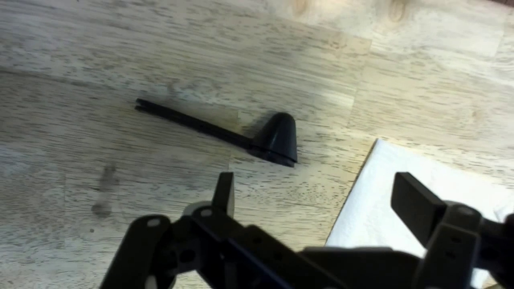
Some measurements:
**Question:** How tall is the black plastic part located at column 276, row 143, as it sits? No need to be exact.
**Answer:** approximately 22 millimetres

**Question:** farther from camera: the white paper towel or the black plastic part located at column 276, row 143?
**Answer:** the white paper towel

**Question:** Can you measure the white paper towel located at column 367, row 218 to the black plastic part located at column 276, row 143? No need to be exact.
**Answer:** approximately 108 millimetres

